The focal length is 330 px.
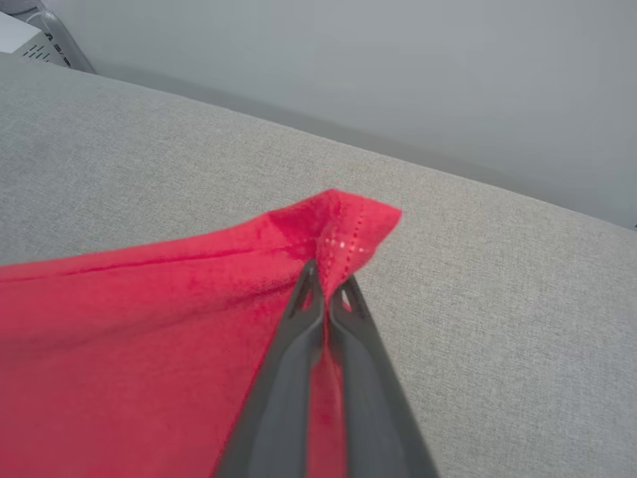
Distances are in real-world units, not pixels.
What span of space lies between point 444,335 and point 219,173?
0.239m

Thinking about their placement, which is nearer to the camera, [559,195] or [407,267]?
[407,267]

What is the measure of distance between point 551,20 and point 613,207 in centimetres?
32.4

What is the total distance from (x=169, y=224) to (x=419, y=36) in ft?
1.162

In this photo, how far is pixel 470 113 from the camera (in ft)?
1.469

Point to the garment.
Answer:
(89,319)

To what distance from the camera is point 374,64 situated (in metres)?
0.439

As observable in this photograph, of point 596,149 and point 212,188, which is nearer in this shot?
point 212,188

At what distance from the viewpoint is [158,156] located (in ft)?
1.011

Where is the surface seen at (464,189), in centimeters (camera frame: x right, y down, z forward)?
(14.4, -4.8, 32.0)

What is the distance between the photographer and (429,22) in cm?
36.7

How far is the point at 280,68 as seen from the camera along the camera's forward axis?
0.504 m

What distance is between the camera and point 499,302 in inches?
10.39

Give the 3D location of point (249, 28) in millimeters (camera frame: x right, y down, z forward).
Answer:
(-99, -304, 462)

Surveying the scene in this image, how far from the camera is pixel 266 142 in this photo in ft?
1.081

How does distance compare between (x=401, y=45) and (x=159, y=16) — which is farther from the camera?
(x=159, y=16)

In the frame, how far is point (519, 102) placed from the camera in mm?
409

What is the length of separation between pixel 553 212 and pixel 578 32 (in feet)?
0.611
